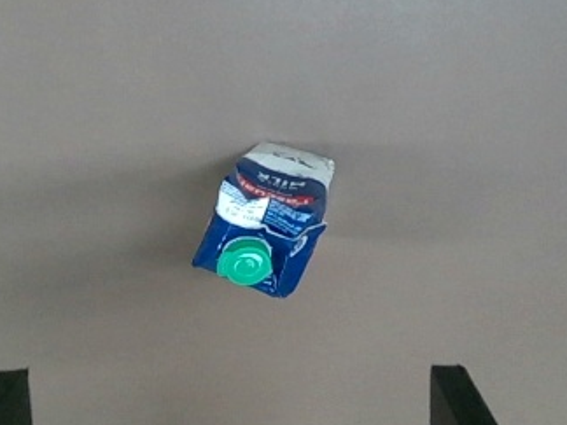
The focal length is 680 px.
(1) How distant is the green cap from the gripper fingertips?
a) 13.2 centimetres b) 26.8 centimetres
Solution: b) 26.8 centimetres
